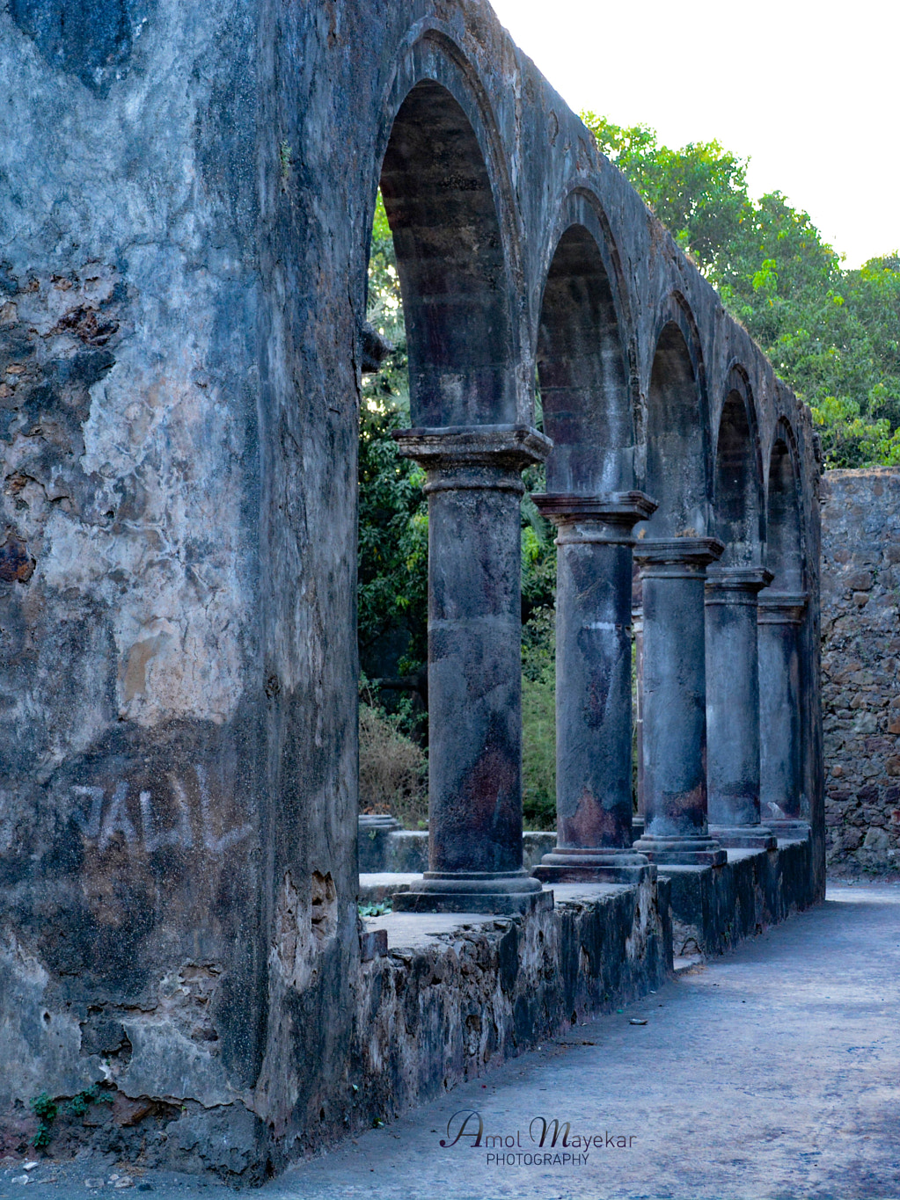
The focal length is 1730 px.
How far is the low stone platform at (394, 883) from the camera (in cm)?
797.9
